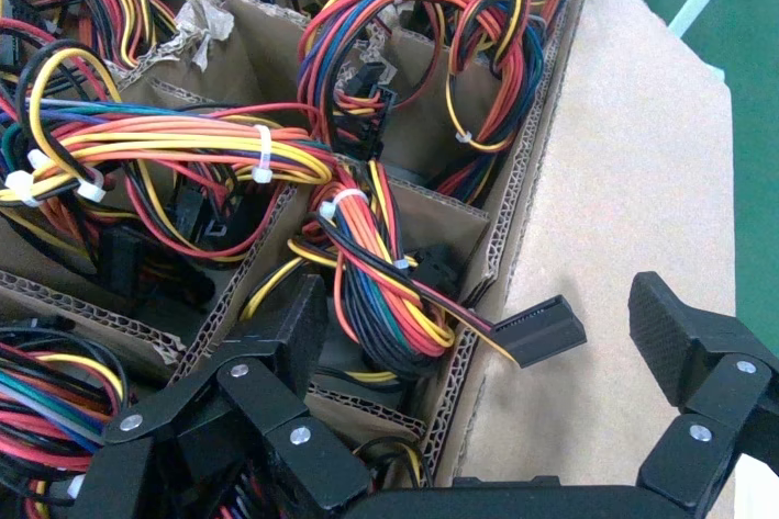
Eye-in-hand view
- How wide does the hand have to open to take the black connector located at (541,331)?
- 2.3 centimetres
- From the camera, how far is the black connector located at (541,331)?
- 13.7 centimetres
